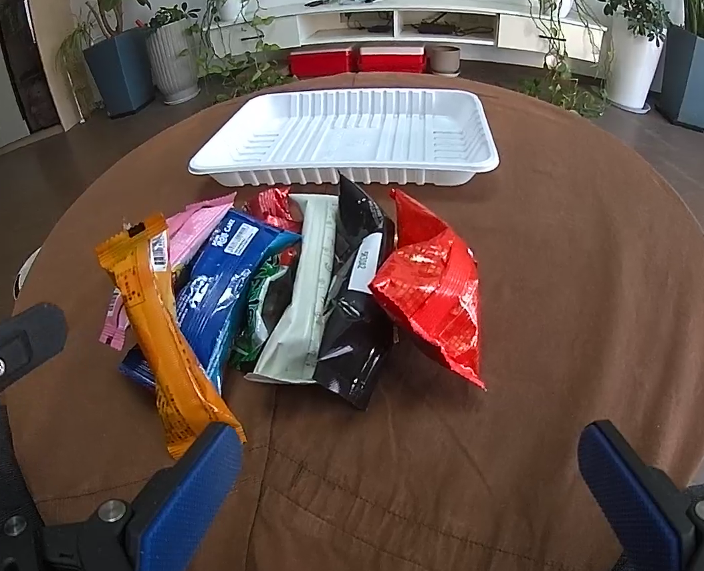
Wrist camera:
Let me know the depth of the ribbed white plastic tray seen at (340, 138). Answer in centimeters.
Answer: 42
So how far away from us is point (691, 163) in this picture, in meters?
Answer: 1.27
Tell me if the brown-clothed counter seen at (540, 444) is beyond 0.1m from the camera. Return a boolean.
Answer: True
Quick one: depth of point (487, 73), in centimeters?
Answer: 187
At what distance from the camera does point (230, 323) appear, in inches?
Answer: 8
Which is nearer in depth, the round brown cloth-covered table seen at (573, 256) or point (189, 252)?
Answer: point (189, 252)
